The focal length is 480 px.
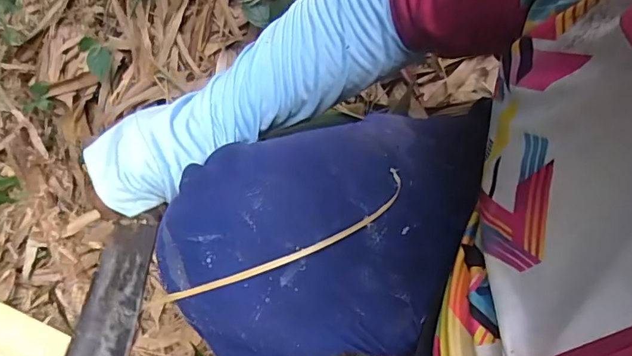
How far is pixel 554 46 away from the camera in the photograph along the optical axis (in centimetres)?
22.4

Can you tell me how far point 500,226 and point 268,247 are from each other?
0.139 metres

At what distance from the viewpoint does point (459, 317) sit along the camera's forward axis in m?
0.319

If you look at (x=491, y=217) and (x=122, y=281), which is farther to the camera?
(x=122, y=281)

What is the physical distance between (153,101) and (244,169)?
683 millimetres

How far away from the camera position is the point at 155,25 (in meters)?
0.920

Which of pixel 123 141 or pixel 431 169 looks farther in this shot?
pixel 123 141

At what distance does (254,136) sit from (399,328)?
199mm

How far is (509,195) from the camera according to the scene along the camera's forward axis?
0.268 metres

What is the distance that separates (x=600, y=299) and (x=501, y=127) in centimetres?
11.2

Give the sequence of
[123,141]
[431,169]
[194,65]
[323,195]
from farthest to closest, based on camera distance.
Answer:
[194,65] → [123,141] → [431,169] → [323,195]

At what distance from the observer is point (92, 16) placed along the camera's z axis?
107.5 centimetres

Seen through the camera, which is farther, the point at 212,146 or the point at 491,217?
the point at 212,146

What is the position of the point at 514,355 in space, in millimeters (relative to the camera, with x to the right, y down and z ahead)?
(109, 98, 263)

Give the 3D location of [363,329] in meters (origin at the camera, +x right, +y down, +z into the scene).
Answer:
(0.034, 0.108, 0.342)

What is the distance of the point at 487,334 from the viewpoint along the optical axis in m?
0.294

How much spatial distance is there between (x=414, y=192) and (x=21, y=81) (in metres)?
1.256

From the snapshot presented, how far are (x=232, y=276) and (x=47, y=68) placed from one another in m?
1.023

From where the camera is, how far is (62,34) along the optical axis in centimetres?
111.5

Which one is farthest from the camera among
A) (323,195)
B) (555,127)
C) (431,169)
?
(431,169)

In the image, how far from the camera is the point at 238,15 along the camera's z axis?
0.849 meters

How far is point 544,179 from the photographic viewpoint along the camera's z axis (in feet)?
0.795

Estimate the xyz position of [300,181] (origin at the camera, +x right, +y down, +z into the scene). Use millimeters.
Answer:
(-10, 2, 316)
